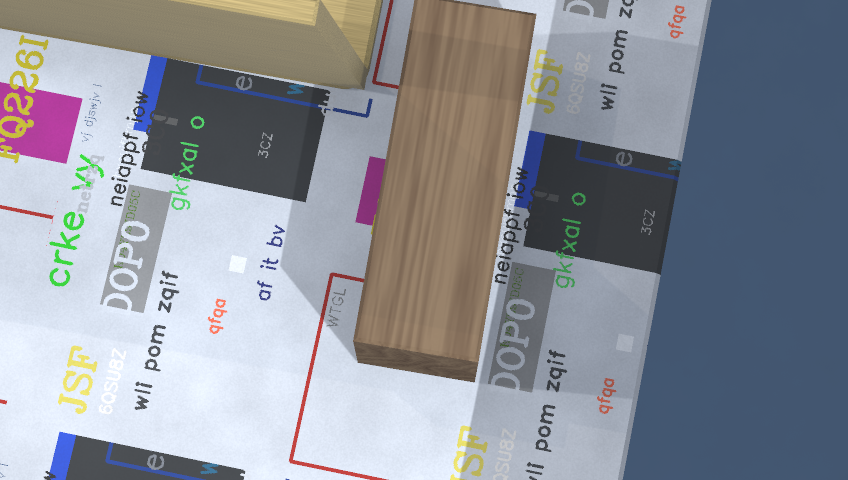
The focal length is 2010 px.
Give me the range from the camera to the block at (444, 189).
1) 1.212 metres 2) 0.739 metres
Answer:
2
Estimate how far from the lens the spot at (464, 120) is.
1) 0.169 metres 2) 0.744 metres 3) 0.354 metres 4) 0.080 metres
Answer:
2
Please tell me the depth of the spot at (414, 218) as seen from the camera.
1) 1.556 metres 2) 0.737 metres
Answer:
2
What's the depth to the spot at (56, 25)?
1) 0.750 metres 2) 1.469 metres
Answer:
1
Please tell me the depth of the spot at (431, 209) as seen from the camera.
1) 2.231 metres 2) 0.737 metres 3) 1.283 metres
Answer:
2
